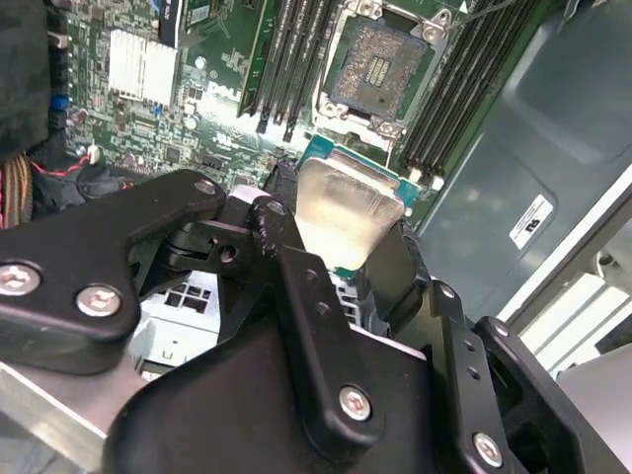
Distance from point (464, 411) to point (273, 448)? I need it in cm. Return JSON.
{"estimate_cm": 3.8}
distance from point (186, 284) to point (396, 201)? I need it in cm. Return JSON.
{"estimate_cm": 24.5}
Depth estimate for point (396, 201), please. I need it in cm. Return JSON.
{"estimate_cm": 14.4}
How far away does point (464, 411) sit from the point where this was shot? I need it in cm. Return JSON.
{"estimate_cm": 7.2}
point (186, 284) further from lens than point (294, 69)
Return JSON.
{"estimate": true}
